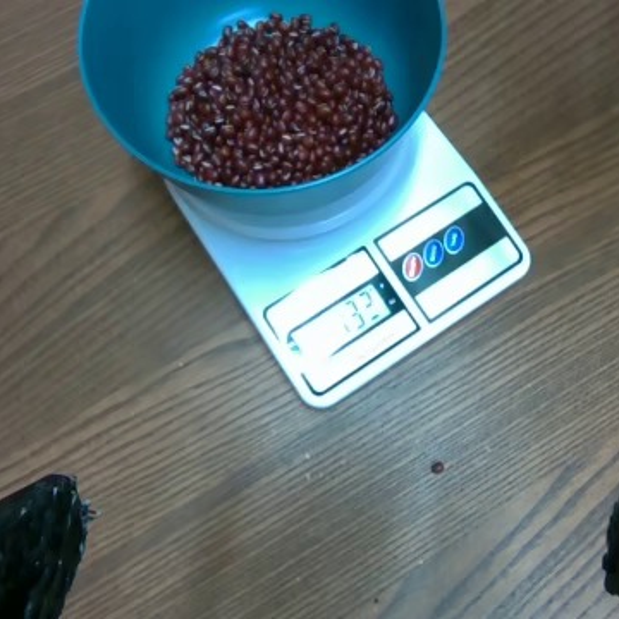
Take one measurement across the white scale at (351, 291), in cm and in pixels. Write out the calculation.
Actual span ≈ 15.2 cm
Opposite edges: (240, 301), (462, 156)
Span in the image = √((462 − 240)² + (301 − 156)²) = 265 px
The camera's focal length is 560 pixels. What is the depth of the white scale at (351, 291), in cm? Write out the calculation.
Distance = focal length × actual span / span in the image = 560 × 15.2 / 265 = 32.1 cm
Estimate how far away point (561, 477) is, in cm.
30.0
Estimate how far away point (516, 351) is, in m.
0.318
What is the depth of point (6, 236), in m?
0.334
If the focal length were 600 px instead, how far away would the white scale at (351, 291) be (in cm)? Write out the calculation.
Distance = focal length × actual span / span in the image = 600 × 15.2 / 265 = 34.4 cm
